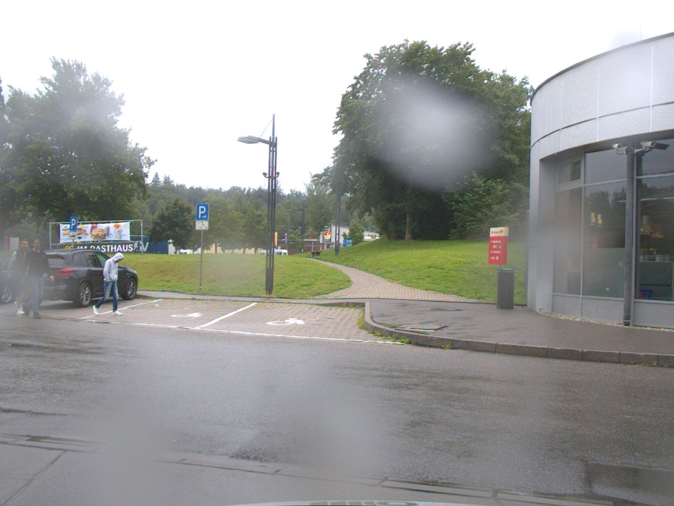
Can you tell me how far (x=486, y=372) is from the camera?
352 inches

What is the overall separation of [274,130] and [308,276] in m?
5.74

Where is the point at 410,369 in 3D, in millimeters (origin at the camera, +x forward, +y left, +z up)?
(9126, -987, -1479)

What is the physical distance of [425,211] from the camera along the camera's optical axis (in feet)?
161

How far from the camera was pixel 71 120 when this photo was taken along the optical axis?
53227 millimetres

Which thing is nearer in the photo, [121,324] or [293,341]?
[293,341]

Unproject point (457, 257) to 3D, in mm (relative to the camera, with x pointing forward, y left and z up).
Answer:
(31153, -5506, -170)

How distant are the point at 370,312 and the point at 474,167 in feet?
99.5

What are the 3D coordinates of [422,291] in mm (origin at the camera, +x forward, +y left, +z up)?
(22429, -2818, -1201)

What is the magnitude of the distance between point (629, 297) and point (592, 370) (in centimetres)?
535

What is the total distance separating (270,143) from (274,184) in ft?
4.48

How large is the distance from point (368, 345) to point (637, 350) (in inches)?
163

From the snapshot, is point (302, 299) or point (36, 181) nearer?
point (302, 299)

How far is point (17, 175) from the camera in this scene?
49.2m

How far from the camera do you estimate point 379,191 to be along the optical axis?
52.4 metres

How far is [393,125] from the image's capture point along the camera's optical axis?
135ft

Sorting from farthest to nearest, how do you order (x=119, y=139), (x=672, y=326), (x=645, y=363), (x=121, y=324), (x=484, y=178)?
(x=119, y=139) > (x=484, y=178) > (x=121, y=324) > (x=672, y=326) > (x=645, y=363)

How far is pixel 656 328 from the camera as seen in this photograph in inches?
531

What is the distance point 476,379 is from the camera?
8.43 metres

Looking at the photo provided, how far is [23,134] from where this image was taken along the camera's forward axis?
52085 millimetres

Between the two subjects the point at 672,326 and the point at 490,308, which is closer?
the point at 672,326

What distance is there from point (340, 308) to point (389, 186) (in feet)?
118

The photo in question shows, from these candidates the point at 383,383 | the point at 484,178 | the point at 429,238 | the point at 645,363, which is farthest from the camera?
the point at 429,238
